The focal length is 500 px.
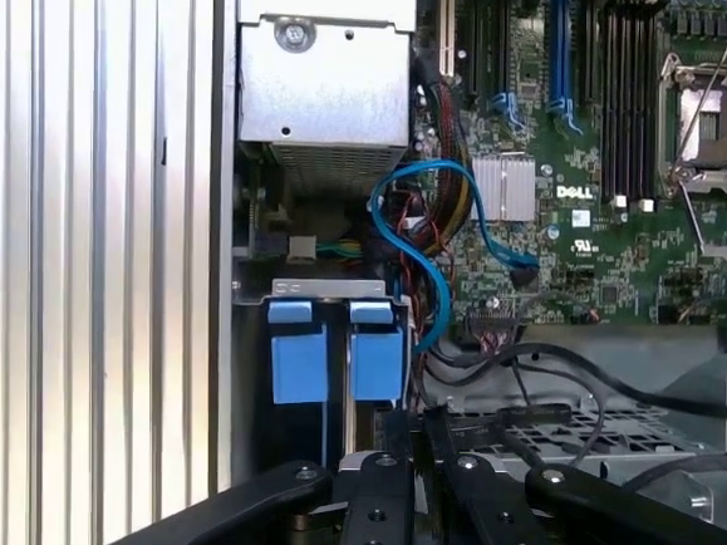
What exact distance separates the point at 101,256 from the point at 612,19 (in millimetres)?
383

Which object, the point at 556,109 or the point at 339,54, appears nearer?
the point at 339,54

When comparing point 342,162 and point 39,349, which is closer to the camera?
point 342,162

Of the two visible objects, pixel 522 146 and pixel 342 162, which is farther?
pixel 522 146

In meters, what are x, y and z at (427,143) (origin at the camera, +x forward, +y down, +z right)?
(0.290, -0.075, 0.037)

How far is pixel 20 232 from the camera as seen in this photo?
32.6 centimetres

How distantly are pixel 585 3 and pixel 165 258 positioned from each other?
335mm

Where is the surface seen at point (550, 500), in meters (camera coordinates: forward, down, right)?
(0.094, 0.044, 0.036)

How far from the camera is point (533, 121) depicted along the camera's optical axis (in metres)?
0.337

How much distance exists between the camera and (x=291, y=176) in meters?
0.247

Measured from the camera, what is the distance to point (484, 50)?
33.4 cm

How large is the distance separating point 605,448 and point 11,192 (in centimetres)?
39.7

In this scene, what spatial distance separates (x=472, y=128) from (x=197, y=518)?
30.3 centimetres

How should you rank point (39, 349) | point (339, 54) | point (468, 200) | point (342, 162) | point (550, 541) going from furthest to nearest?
point (39, 349), point (468, 200), point (342, 162), point (339, 54), point (550, 541)

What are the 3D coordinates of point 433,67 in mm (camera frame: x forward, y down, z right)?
(272, -112, 39)

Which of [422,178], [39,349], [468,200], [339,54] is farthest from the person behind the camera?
[39,349]

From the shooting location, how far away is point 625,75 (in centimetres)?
34.2

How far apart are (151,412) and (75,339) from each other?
6.9 cm

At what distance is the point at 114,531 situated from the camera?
12.98 inches

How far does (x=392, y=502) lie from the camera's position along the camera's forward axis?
0.294 ft

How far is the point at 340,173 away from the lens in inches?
9.32

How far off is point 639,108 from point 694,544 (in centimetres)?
34.3

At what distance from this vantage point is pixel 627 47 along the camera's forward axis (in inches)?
13.44
